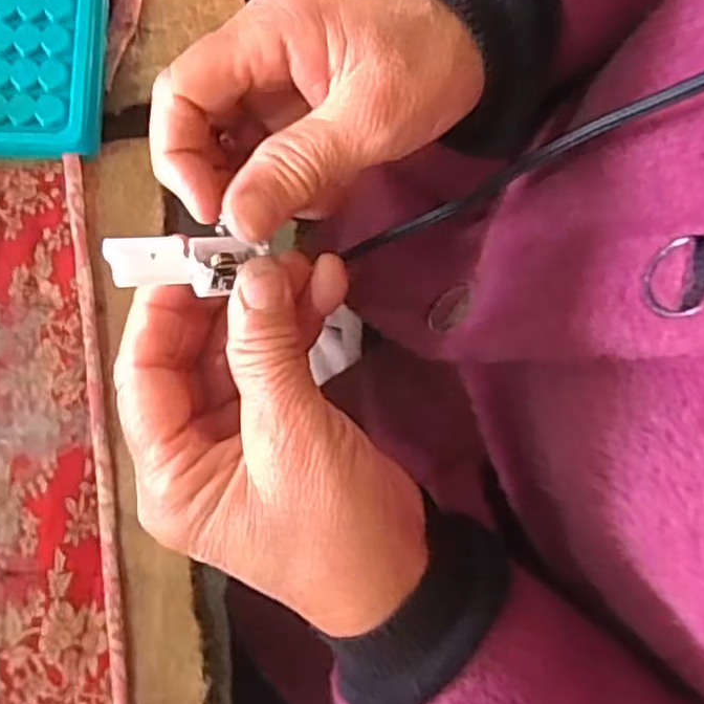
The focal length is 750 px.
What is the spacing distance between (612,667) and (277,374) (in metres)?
0.146

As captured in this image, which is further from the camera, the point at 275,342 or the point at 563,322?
the point at 563,322

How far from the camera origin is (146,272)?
23.1 cm

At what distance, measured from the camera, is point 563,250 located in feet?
1.001

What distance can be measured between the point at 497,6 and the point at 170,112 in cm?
11.3

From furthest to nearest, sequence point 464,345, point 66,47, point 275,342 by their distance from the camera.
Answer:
point 464,345
point 66,47
point 275,342

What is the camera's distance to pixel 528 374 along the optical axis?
31.0cm

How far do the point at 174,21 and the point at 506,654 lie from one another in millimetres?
274

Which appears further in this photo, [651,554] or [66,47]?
[66,47]

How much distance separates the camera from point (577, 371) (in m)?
0.288

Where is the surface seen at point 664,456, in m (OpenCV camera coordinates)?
(0.092, 0.029, 0.250)

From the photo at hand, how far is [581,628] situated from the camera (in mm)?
281

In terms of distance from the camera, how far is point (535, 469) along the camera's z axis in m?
0.320

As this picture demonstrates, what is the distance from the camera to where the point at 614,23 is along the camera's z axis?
10.99 inches

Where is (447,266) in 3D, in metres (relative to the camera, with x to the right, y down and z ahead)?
(0.047, -0.045, 0.386)

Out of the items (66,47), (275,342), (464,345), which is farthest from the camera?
(464,345)

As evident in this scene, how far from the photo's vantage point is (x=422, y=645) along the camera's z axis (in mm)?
242

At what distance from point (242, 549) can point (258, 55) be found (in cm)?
15.4

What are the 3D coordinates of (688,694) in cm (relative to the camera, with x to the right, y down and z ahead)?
(10.7, 10.8, 28.3)

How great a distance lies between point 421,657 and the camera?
240 mm

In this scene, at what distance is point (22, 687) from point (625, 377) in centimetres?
24.5

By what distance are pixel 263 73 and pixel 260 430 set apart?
11.5 cm

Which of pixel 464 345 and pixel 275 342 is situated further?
pixel 464 345
